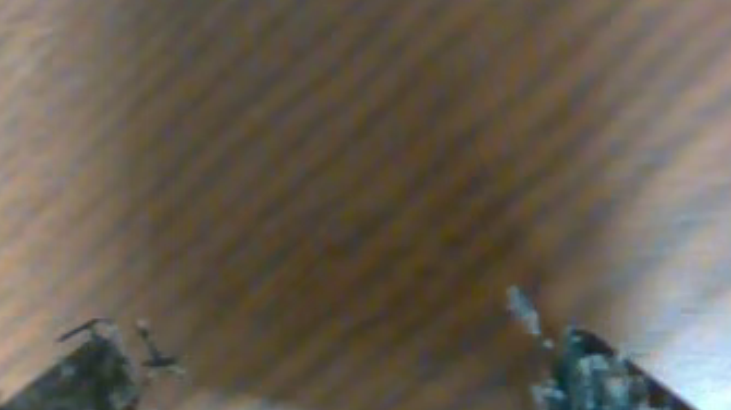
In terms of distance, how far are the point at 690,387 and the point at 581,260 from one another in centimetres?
2.3

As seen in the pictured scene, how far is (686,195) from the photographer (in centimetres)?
9.9

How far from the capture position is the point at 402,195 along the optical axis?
10.5 centimetres

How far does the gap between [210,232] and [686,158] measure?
0.070 meters

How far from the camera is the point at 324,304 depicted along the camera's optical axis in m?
0.109

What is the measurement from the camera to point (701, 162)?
0.098m

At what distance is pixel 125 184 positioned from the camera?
0.368ft

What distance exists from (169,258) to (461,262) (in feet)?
0.151

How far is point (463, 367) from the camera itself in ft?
0.351

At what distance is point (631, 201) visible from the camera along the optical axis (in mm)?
100

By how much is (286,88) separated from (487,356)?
0.162ft

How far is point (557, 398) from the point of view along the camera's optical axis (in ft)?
0.340

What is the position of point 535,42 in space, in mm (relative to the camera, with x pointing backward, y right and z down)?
(-99, 24, -23)

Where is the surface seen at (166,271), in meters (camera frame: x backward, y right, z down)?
(-0.113, -0.032, 0.011)

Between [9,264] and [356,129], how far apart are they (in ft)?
0.210

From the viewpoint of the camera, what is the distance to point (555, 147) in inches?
3.97

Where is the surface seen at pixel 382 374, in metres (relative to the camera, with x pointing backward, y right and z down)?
(-0.109, 0.002, 0.025)

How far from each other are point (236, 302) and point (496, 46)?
55 millimetres
